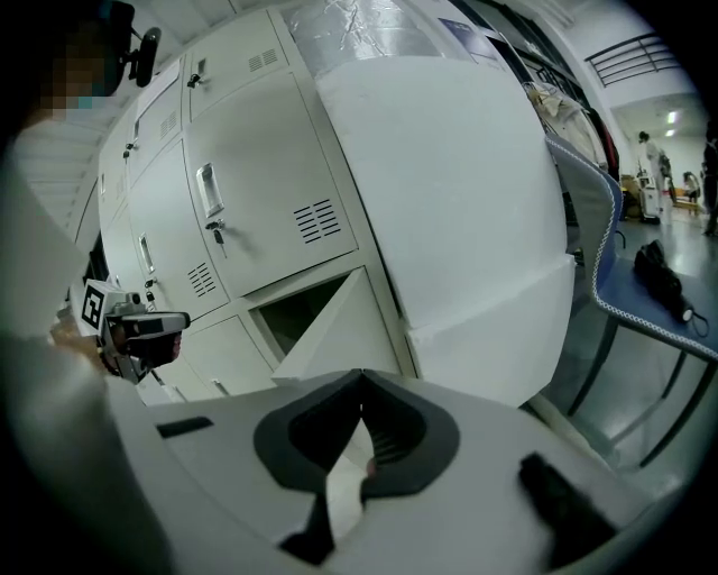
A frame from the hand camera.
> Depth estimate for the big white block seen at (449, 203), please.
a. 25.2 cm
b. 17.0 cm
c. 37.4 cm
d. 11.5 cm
a.
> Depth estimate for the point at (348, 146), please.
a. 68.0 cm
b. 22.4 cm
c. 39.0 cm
b.
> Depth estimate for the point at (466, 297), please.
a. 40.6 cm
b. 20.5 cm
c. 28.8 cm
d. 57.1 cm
c.
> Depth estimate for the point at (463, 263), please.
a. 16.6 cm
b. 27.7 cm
b.
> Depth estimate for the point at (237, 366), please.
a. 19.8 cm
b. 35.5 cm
b.
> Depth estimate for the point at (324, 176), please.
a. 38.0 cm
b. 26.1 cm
b.
